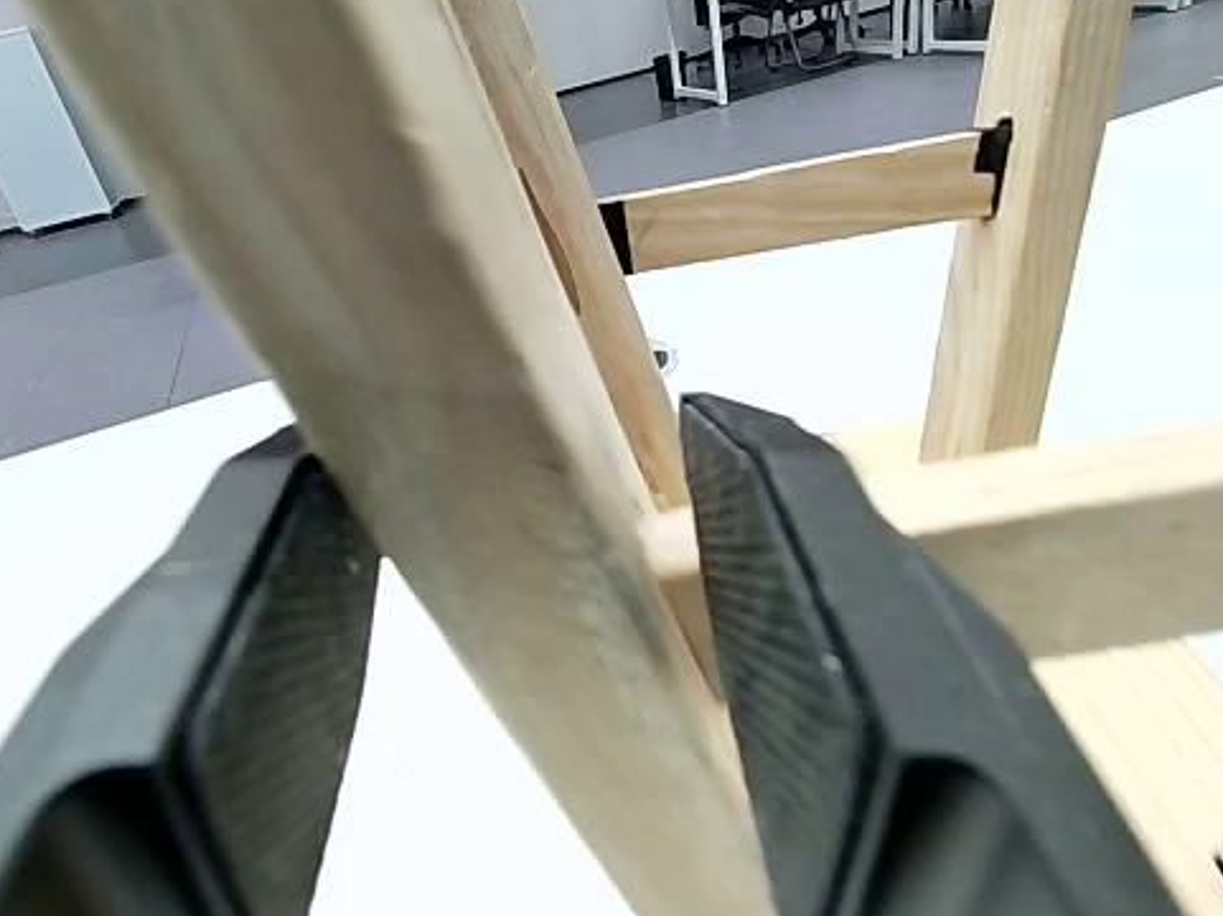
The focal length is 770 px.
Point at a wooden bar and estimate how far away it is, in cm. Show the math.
Position in the image: (842, 194)
Opposite edges: (629, 231), (980, 173)
Apparent size = √((980 − 629)² + (231 − 173)²) = 356 px
True size ≈ 10.0 cm
Depth = focal length × true size ÷ apparent size = 770 × 10.0 ÷ 356 = 21.6 cm
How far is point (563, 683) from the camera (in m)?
0.086
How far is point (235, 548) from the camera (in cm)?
6.5
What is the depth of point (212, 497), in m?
0.071
